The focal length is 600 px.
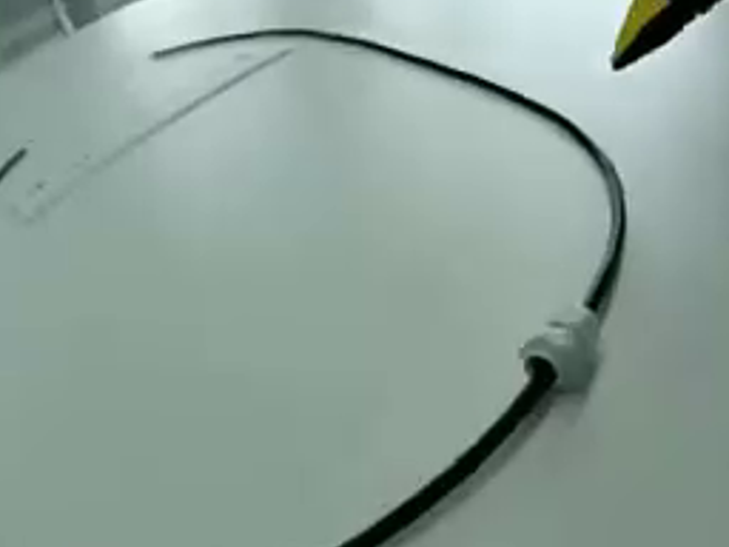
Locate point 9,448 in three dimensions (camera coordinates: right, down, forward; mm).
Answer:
(-161, 70, 226)

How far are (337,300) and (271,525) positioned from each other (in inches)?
4.19

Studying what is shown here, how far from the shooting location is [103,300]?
0.293 meters

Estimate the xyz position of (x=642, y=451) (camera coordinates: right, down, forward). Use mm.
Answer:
(90, 58, 177)

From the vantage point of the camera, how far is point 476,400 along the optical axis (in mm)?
206

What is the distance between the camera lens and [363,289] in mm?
264

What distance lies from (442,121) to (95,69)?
0.500 meters

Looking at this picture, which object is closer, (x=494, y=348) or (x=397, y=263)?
(x=494, y=348)

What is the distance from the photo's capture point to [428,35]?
526 mm

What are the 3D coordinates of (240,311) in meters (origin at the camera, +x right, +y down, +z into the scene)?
(-0.056, 0.016, 0.266)

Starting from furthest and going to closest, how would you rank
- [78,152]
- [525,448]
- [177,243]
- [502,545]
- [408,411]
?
[78,152] → [177,243] → [408,411] → [525,448] → [502,545]

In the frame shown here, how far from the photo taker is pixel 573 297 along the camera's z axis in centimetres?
23.7

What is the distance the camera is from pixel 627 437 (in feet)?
0.598

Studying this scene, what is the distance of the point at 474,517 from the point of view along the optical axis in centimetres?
17.2

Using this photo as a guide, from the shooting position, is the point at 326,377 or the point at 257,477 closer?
the point at 257,477

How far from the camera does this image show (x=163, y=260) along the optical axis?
1.014 ft

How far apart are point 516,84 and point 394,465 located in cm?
31.4

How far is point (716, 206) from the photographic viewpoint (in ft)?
0.890

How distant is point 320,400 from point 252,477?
3.9 centimetres

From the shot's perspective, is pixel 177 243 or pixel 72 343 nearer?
pixel 72 343

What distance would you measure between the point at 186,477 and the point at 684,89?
1.334 ft

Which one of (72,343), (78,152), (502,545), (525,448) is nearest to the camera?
(502,545)

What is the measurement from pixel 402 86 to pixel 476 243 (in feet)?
0.669
